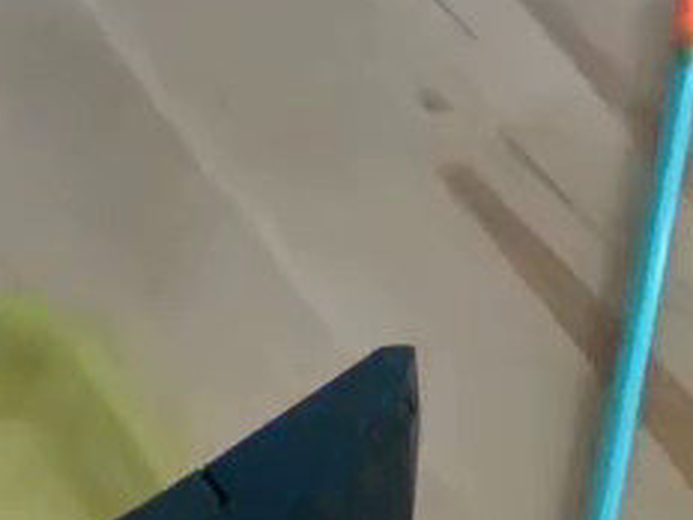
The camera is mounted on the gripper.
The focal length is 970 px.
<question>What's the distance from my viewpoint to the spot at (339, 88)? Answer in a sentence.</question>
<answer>The spot at (339, 88) sits about 248 millimeters away.</answer>
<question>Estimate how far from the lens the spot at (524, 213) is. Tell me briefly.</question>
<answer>Around 233 millimeters.</answer>
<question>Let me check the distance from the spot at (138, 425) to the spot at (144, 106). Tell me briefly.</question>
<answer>79 millimeters or so.</answer>
